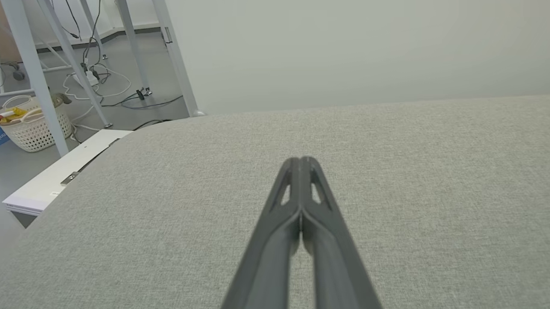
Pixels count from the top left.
how far between pixel (x=323, y=33) and pixel (x=79, y=2)
Answer in inches. Tell me briefly. About 96.9 inches apart.
how far between pixel (x=500, y=64) and pixel (x=505, y=74)
Answer in inches. Tell me briefly. About 1.2 inches apart.
how far between pixel (x=19, y=40) and pixel (x=60, y=108)
Answer in inches. Tell me briefly. About 18.9 inches apart.
Estimate depth: pixel (x=60, y=108). Answer in inches. Tell me briefly. About 51.0 inches from the camera.
